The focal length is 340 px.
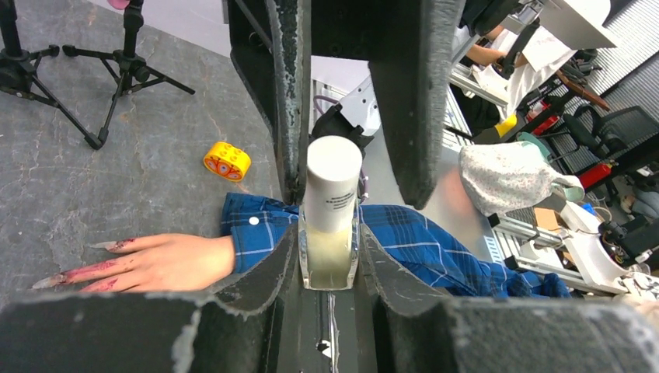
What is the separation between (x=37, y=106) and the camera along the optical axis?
0.441m

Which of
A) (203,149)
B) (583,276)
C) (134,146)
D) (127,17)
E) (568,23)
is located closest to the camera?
(127,17)

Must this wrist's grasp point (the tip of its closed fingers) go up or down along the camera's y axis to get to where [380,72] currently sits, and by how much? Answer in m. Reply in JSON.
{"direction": "up", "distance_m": 0.062}

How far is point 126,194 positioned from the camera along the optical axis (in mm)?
429

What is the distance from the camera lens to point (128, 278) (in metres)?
0.348

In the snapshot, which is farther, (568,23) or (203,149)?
(568,23)

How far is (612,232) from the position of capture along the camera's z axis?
818 millimetres

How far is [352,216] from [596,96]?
3.885m

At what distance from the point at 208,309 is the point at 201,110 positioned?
23.68 inches

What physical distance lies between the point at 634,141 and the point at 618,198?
889 mm

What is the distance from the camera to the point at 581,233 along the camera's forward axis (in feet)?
2.782

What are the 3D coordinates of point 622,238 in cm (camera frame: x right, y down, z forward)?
(70.0, 12.5, 80.9)

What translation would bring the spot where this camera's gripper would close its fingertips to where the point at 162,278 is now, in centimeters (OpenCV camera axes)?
(-18.4, 8.0, 21.1)

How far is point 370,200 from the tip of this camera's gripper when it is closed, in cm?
50.6

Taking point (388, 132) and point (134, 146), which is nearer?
point (388, 132)

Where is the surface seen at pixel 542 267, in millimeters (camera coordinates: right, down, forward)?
(470, 182, 754)

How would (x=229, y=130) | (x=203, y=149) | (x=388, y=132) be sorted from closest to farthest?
(x=388, y=132)
(x=203, y=149)
(x=229, y=130)

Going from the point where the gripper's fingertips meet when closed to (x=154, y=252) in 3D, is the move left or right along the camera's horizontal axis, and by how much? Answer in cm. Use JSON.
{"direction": "left", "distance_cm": 20.0}

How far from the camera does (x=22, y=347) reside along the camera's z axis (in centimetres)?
3.1

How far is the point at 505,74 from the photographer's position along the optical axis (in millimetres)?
1358

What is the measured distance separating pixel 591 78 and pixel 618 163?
88.9 cm

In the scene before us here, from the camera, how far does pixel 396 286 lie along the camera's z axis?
0.262 ft

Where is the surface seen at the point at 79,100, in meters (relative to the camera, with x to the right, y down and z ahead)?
(-0.365, -0.124, 0.476)

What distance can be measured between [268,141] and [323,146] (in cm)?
54.0

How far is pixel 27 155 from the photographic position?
15.73 inches

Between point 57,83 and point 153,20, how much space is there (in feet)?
0.848
